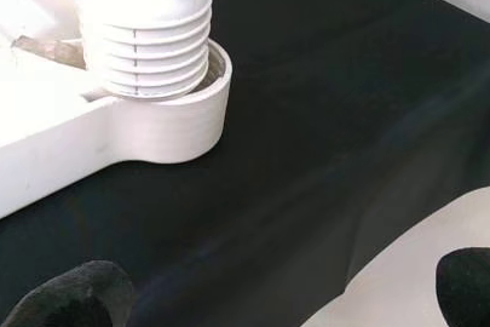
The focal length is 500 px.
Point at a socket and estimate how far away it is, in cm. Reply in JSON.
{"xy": [162, 126], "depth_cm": 22.1}
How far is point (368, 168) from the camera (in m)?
0.27
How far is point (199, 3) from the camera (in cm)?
19.5
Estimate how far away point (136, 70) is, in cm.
19.9
